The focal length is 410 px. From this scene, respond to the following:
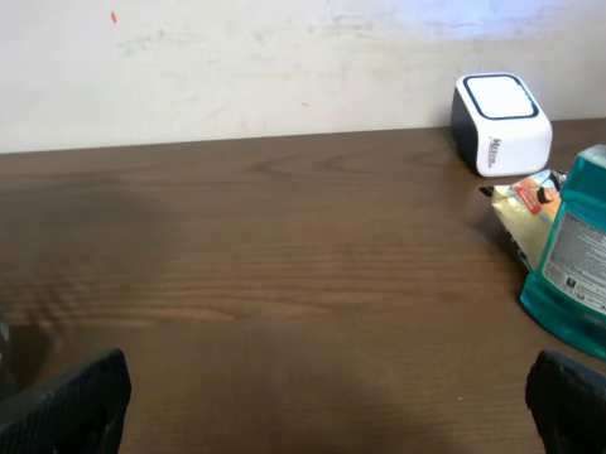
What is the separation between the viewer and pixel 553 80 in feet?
1.86

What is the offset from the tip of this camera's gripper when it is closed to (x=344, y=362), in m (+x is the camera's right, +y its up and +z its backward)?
(0.024, -0.059, -0.183)

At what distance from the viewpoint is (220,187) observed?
0.49 meters

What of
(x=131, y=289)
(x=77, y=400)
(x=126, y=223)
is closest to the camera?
(x=77, y=400)

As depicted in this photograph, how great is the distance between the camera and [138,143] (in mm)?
605

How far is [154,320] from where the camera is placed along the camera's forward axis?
0.32m

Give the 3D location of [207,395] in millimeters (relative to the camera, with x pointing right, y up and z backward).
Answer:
(-61, -108, -265)

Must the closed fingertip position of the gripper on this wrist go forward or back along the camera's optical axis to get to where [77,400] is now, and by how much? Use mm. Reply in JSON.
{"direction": "back", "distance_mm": 17}

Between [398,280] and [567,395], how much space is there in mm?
263

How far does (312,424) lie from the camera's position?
9.62 inches

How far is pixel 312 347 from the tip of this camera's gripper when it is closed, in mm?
203

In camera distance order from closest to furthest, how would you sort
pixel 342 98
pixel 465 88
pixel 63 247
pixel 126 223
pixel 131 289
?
pixel 131 289, pixel 63 247, pixel 126 223, pixel 465 88, pixel 342 98

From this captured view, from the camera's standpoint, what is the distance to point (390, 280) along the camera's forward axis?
1.121 ft

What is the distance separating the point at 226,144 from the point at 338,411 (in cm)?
42.8

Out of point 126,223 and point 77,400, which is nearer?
point 77,400

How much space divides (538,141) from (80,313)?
1.588 ft

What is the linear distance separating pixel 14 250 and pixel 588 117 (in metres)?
0.76

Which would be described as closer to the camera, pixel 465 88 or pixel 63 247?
pixel 63 247

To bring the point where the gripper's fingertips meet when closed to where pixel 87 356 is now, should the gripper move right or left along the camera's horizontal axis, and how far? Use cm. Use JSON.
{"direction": "left", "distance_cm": 15.7}

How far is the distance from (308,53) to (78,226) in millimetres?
348

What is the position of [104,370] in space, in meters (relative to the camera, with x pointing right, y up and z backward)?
(-0.041, -0.030, -0.087)

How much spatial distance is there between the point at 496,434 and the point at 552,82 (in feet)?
1.75

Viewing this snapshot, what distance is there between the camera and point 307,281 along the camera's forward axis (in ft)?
1.14

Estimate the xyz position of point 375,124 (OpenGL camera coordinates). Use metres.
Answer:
(0.107, 0.151, -0.599)

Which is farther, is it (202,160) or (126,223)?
(202,160)

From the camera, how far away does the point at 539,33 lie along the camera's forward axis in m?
0.53

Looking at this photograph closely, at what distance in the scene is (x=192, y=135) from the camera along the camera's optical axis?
60.1 centimetres
